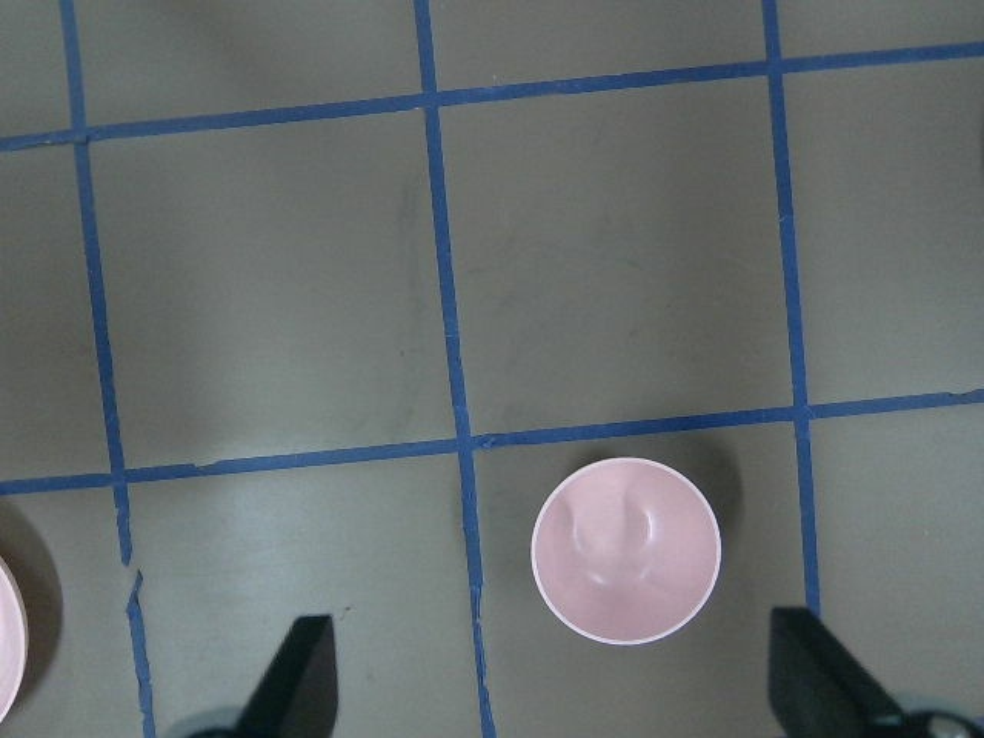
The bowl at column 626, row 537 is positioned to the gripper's right.
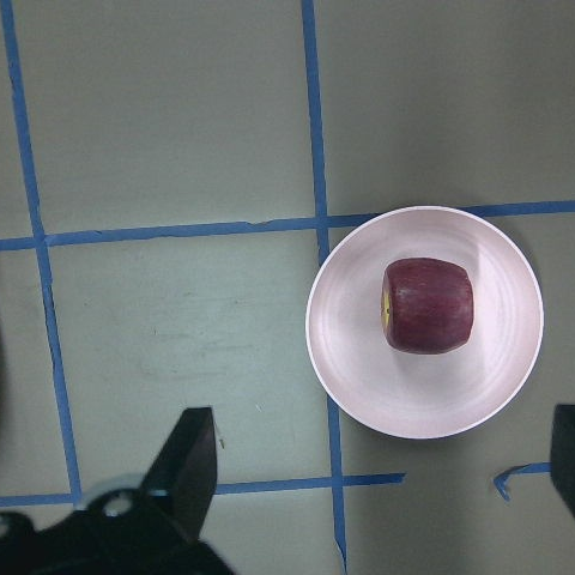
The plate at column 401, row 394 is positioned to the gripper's right.
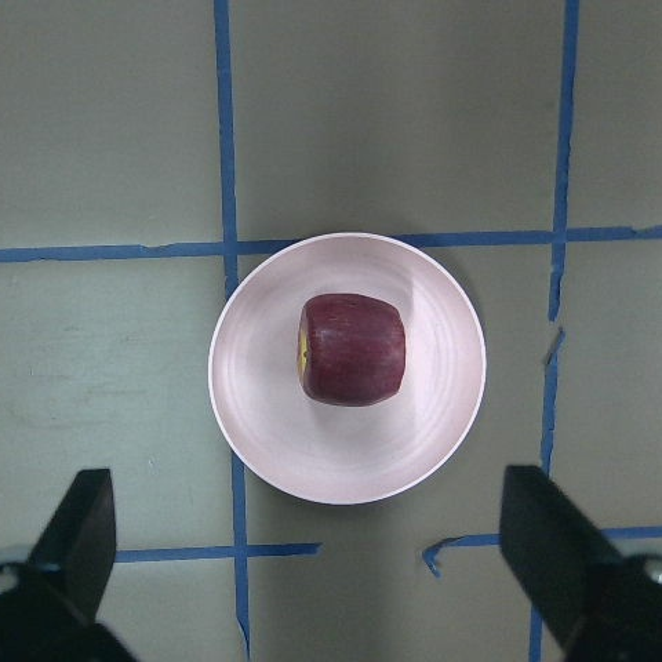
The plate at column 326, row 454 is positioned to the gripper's right.
